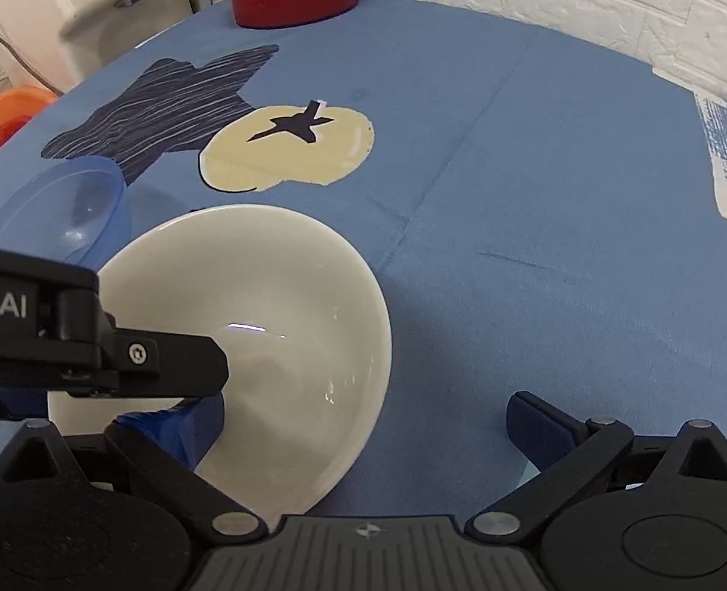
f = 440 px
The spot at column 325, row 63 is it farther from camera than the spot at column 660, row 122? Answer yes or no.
Yes.
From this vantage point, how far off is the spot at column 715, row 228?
About 19.6 centimetres.
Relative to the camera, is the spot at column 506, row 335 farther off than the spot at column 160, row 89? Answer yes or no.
No.
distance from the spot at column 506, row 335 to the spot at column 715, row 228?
About 15.7 centimetres.
